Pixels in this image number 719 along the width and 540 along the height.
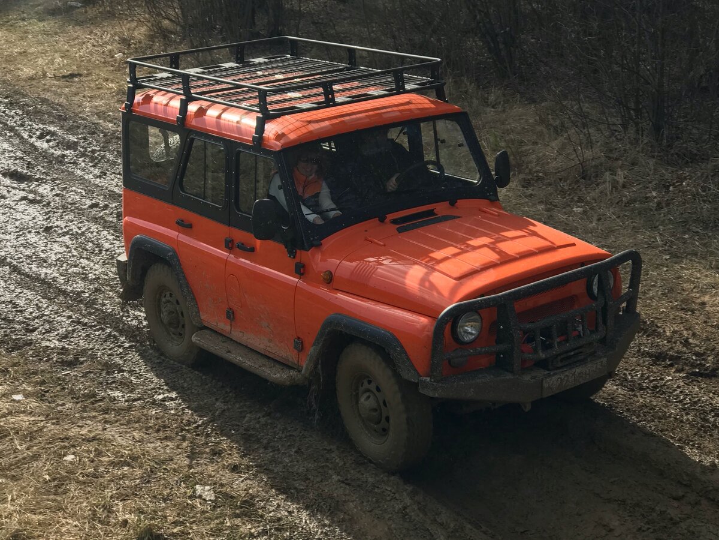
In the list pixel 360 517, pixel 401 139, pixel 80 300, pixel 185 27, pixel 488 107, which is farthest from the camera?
pixel 185 27

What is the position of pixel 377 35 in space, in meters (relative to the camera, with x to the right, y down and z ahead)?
(0.27, -3.51, 13.65)

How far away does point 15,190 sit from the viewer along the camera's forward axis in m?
10.6

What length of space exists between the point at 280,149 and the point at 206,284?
4.06 ft

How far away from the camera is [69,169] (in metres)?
11.2

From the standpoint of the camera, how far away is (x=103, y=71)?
15.0 m

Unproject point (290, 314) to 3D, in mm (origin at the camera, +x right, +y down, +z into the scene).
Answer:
(-414, 266, 5480)

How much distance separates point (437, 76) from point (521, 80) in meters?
6.40

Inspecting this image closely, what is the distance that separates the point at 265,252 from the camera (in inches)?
221

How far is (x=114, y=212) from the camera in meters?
9.87

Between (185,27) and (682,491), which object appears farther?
(185,27)

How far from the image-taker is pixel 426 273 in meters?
4.87

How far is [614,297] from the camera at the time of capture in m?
5.39

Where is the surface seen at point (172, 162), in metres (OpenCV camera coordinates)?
(-1.31, -0.75, 6.34)

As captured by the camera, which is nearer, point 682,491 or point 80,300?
point 682,491

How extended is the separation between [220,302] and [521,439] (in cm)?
215

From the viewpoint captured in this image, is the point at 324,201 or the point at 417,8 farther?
the point at 417,8

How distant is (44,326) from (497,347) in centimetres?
428

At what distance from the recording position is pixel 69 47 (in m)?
16.3

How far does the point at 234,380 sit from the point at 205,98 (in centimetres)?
199

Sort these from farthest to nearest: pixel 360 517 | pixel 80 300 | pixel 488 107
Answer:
pixel 488 107, pixel 80 300, pixel 360 517

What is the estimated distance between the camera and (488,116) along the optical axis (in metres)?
11.6

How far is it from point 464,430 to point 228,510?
1556mm
